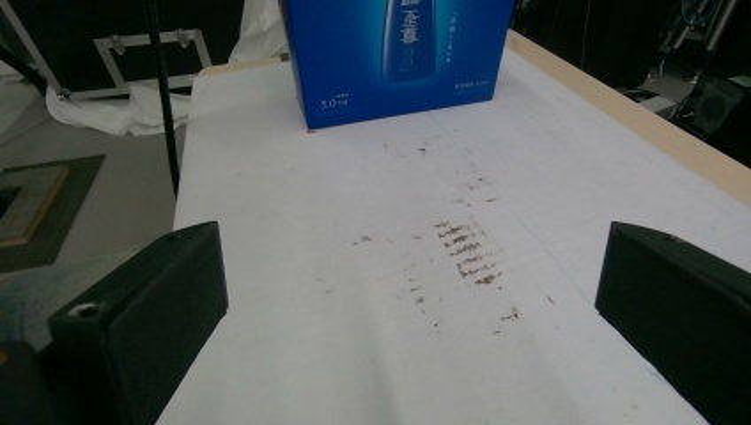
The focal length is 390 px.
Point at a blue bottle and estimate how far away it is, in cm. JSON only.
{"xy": [408, 62], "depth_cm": 43.8}
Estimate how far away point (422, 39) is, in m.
0.424
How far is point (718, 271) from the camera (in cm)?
6.9
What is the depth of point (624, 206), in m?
0.352
